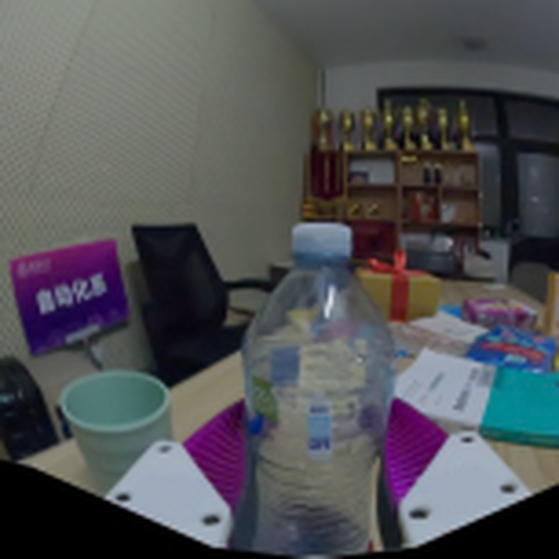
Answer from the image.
Operator: Camera-to-point at (447, 126) range?
Robot: About 2.67 m.
Operator: Estimate the distance between the camera and the point at (502, 166).
Robot: Around 2.59 m.
Operator: Kindly provide the distance between the point at (367, 144) and the point at (232, 82).
Robot: About 1.62 m, straight-line.
Operator: If I'm looking through this camera, how far away is the point at (367, 144)?
Robot: Roughly 3.03 m.
Operator: Give me the depth of the point at (232, 348).
Robot: The camera is 1.38 m from the point at (232, 348).
Operator: Can you estimate how far the point at (261, 246) is from the point at (447, 126)?
Robot: 2.26 m
Operator: Which one is more in the foreground, the point at (232, 82) or the point at (261, 246)?
Robot: It's the point at (232, 82).
